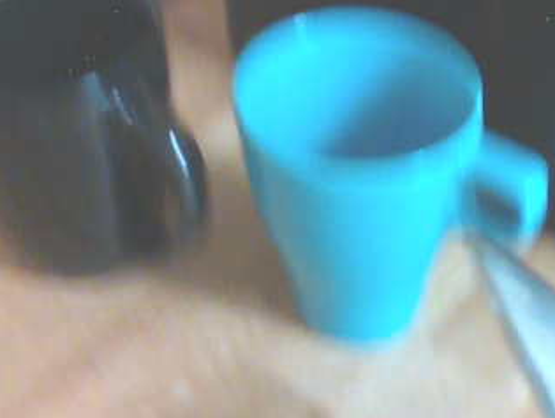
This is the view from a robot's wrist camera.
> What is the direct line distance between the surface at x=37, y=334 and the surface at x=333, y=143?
around 135 millimeters
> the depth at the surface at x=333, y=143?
around 409 millimeters
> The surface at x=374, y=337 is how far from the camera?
around 411 millimeters
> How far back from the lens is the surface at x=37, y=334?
around 422 millimeters
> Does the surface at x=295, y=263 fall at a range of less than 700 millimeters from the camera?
yes
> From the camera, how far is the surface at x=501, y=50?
around 413 millimeters
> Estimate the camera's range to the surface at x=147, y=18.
around 395 millimeters
